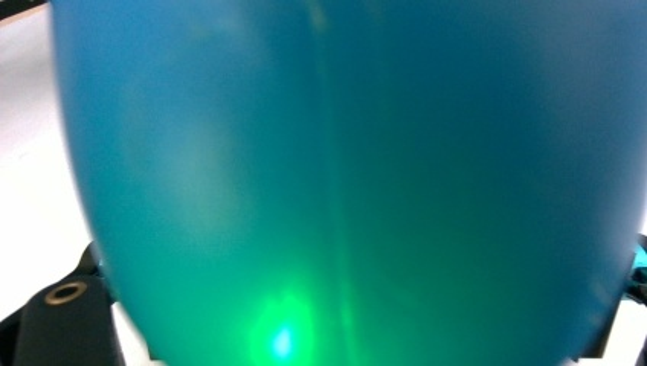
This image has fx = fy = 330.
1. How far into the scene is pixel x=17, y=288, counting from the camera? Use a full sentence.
From the look of it, pixel x=17, y=288 is 7.6 in from the camera.
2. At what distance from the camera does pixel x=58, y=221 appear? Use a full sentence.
Pixel x=58, y=221 has a depth from the camera of 8.5 in.
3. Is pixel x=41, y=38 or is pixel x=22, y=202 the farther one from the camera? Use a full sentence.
For pixel x=41, y=38 versus pixel x=22, y=202, the deeper object is pixel x=41, y=38.
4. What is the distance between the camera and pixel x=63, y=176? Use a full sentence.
From the look of it, pixel x=63, y=176 is 9.5 in from the camera.
